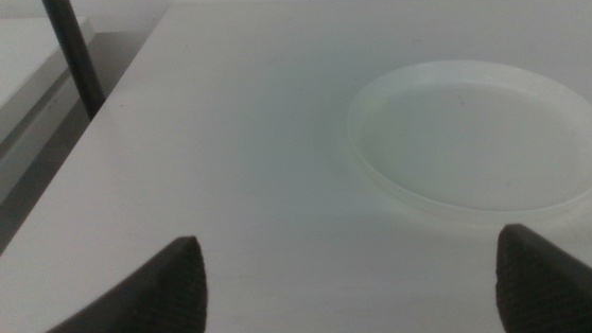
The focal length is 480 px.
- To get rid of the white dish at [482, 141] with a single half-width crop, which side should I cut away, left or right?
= right
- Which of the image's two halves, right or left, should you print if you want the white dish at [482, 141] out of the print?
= left
